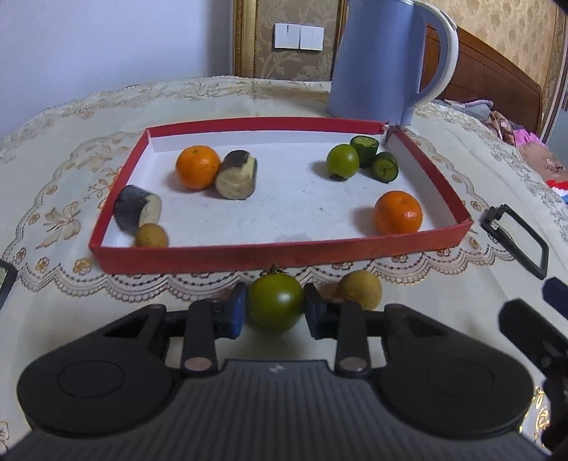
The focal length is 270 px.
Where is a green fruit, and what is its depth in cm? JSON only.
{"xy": [342, 162], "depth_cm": 25.5}
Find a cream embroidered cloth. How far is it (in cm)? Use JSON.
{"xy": [62, 162], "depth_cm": 28.7}
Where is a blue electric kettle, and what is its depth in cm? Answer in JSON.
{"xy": [377, 71], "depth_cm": 31.7}
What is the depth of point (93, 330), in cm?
13.9
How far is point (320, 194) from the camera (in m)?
0.252
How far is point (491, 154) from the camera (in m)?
0.406
